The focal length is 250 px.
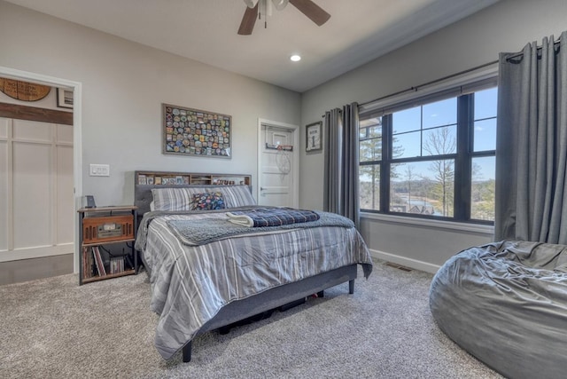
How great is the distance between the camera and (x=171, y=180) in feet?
11.0

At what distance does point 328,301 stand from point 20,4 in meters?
4.09

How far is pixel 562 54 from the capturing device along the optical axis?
1937mm

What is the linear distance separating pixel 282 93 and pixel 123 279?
3.60 meters

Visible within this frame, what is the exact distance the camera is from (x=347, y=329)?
5.79ft

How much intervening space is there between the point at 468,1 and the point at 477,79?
708 mm

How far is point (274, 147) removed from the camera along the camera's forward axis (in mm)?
4449

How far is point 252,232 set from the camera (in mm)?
1684

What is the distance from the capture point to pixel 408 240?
3.13 metres

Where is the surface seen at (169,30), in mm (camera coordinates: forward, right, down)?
(2834, -1280, -1783)

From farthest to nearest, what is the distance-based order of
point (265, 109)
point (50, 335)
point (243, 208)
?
1. point (265, 109)
2. point (243, 208)
3. point (50, 335)

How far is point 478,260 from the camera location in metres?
1.76

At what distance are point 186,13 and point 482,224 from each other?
12.0ft

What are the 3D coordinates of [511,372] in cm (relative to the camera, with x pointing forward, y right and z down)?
(129, 117, 94)

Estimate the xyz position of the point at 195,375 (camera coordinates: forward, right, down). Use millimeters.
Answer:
(1333, -466, 979)

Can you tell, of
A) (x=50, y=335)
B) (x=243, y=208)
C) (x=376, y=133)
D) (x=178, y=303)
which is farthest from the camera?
(x=376, y=133)

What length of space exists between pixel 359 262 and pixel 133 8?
3.25 meters

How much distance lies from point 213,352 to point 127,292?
1.29m

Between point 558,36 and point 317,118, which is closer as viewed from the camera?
point 558,36

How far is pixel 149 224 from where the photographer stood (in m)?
2.30

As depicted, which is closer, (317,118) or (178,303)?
(178,303)

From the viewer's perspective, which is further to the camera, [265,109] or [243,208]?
[265,109]

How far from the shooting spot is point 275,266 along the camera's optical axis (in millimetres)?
1716
